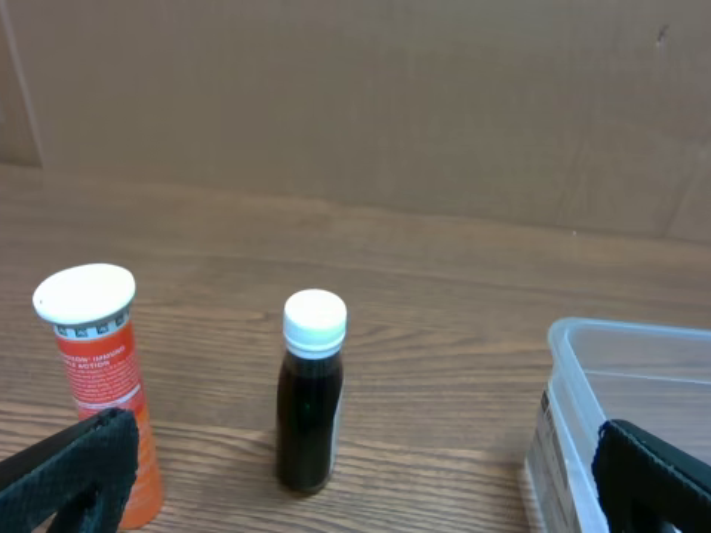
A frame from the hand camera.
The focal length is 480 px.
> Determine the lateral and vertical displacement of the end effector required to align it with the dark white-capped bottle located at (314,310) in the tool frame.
Left by 2.3 cm, then down by 4.3 cm.
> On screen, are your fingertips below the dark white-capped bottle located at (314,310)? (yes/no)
Yes.
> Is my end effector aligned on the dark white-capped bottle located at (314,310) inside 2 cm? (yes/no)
No.
